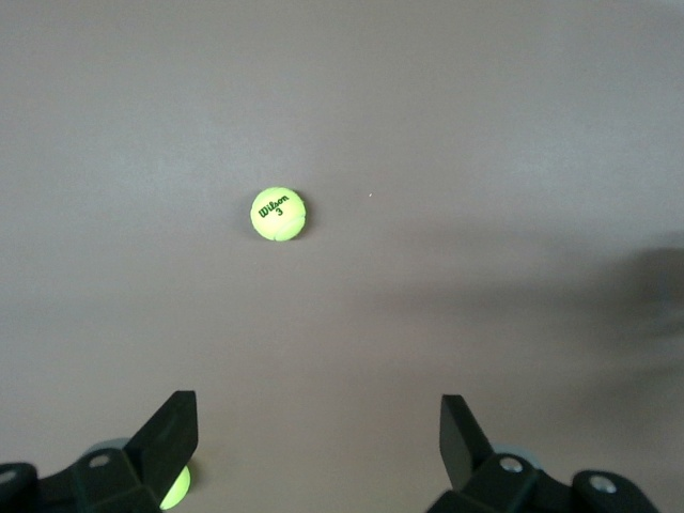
Right now, the ball near (277,214) is 36.4cm from the gripper tips.
